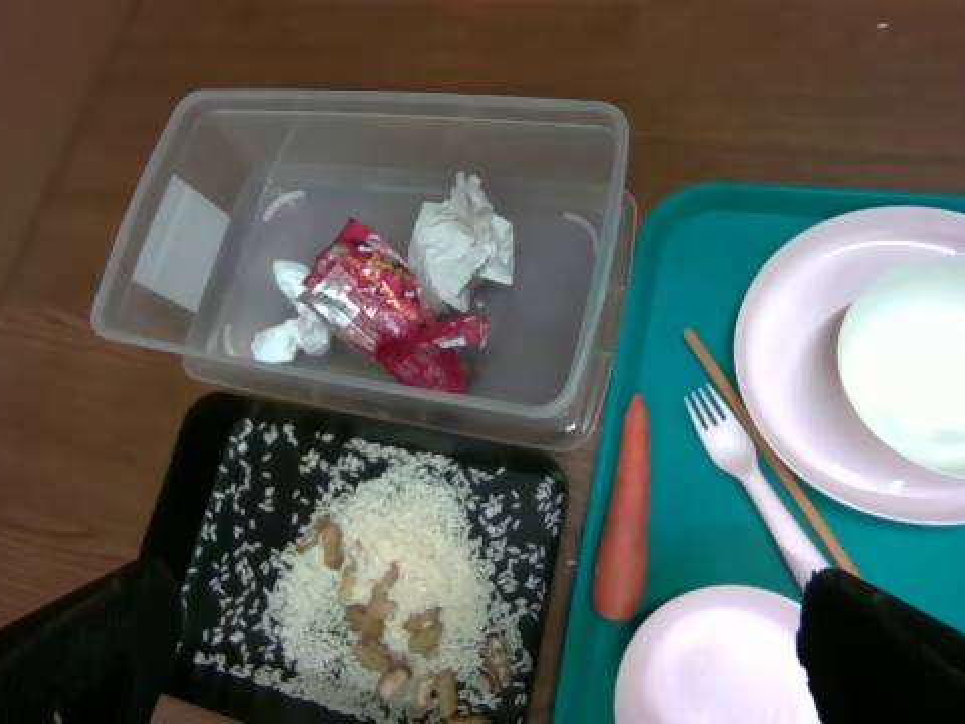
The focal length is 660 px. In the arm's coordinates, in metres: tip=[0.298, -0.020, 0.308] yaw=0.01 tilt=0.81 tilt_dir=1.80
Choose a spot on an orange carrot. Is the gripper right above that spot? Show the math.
Orange carrot: at (622, 505)
Going straight down, the gripper lands at: (603, 589)
Offset right in the image ≈ 0.012 m
Offset up in the image ≈ 0.046 m
Image right, in the arm's axes = (cos(yaw), sin(yaw)) = (cos(0.01), sin(0.01)) = (1.000, 0.010)
Image up, in the arm's axes = (-sin(yaw), cos(yaw)) = (-0.010, 1.000)
Move = offset right × image right + offset up × image up = 0.012 × (1.000, 0.010) + 0.046 × (-0.010, 1.000) = (0.012, 0.046) m
New position = tip + move = (0.298, -0.020) + (0.012, 0.046) = (0.310, 0.026) m
Distance to move = √(0.012² + 0.046²) = 0.048 m
Lined up (within 0.02 m)? 0.048 ≥ 0.02, so no
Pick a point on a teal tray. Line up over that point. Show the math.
Teal tray: at (676, 264)
Going straight down, the gripper lands at: (603, 589)
Offset right in the image ≈ 0.055 m
Offset up in the image ≈ 0.203 m
Image right, in the arm's axes = (cos(yaw), sin(yaw)) = (cos(0.01), sin(0.01)) = (1.000, 0.010)
Image up, in the arm's axes = (-sin(yaw), cos(yaw)) = (-0.010, 1.000)
Move = offset right × image right + offset up × image up = 0.055 × (1.000, 0.010) + 0.203 × (-0.010, 1.000) = (0.053, 0.204) m
New position = tip + move = (0.298, -0.020) + (0.053, 0.204) = (0.351, 0.184) m
Distance to move = √(0.053² + 0.204²) = 0.211 m
Lined up to begin with (within 0.02 m)? 0.211 ≥ 0.02, so no
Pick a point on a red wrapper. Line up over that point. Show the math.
Red wrapper: at (374, 302)
Going straight down, the gripper lands at: (603, 589)
Offset right in the image ≈ -0.139 m
Offset up in the image ≈ 0.176 m
Image right, in the arm's axes = (cos(yaw), sin(yaw)) = (cos(0.01), sin(0.01)) = (1.000, 0.010)
Image up, in the arm's axes = (-sin(yaw), cos(yaw)) = (-0.010, 1.000)
Move = offset right × image right + offset up × image up = -0.139 × (1.000, 0.010) + 0.176 × (-0.010, 1.000) = (-0.141, 0.175) m
New position = tip + move = (0.298, -0.020) + (-0.141, 0.175) = (0.157, 0.155) m
Distance to move = √((-0.141)² + 0.175²) = 0.225 m
Lined up to begin with (within 0.02 m)? 0.225 ≥ 0.02, so no
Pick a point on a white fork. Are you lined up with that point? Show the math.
White fork: at (746, 479)
Going straight down, the gripper lands at: (603, 589)
Offset right in the image ≈ 0.083 m
Offset up in the image ≈ 0.060 m
Image right, in the arm's axes = (cos(yaw), sin(yaw)) = (cos(0.01), sin(0.01)) = (1.000, 0.010)
Image up, in the arm's axes = (-sin(yaw), cos(yaw)) = (-0.010, 1.000)
Move = offset right × image right + offset up × image up = 0.083 × (1.000, 0.010) + 0.060 × (-0.010, 1.000) = (0.082, 0.061) m
New position = tip + move = (0.298, -0.020) + (0.082, 0.061) = (0.380, 0.041) m
Distance to move = √(0.082² + 0.061²) = 0.102 m
Lined up (within 0.02 m)? 0.102 ≥ 0.02, so no
